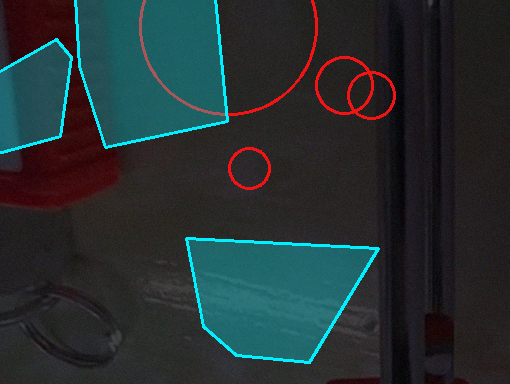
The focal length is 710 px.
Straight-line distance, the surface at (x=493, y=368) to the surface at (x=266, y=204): 2.0 in.
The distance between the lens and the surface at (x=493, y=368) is 4.8 in.
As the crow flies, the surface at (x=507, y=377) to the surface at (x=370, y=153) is 1.9 in.
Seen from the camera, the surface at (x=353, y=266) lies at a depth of 5.1 in.
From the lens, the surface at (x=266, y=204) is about 5.2 in away.
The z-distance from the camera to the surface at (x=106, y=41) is 5.3 in.
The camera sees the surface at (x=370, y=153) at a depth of 4.8 in.
